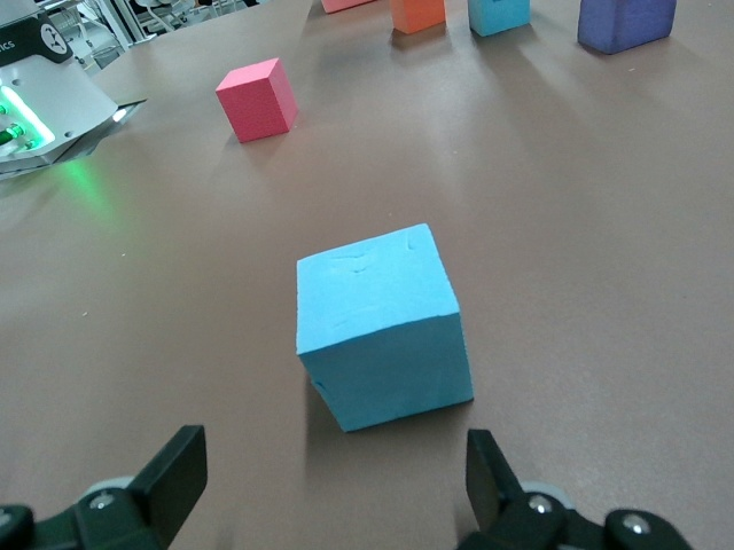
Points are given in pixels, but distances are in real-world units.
Measured point to point, the point at (369,376) and the point at (525,219) are 6.4 inches apart.
In camera coordinates, the point at (569,38) has a depth of 18.7 inches.
The point at (465,524) lies at roughly 6.5 inches from the camera.
The segment joining the point at (450,212) and the point at (365,242) has a length of 4.7 inches.
The point at (525,219) is at a depth of 11.1 inches.
